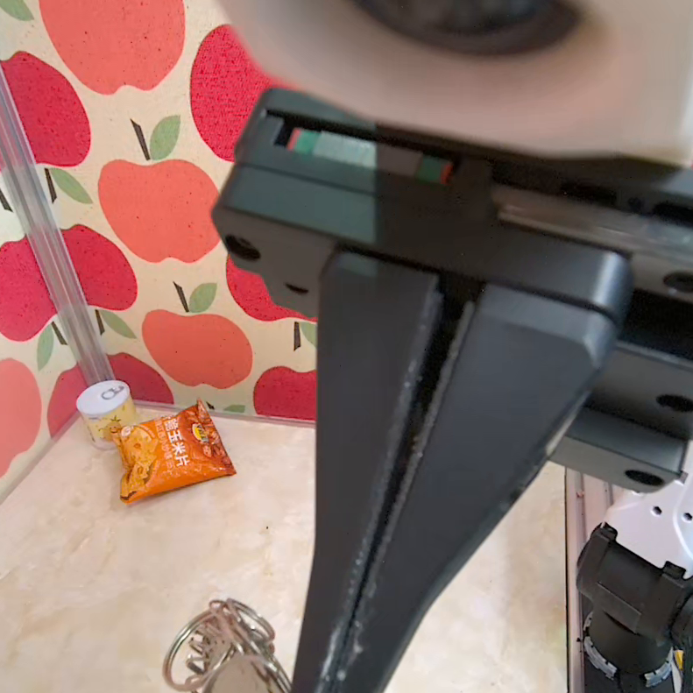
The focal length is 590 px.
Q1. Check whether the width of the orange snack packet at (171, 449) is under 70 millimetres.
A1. Nope

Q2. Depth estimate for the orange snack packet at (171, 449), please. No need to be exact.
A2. Approximately 772 millimetres

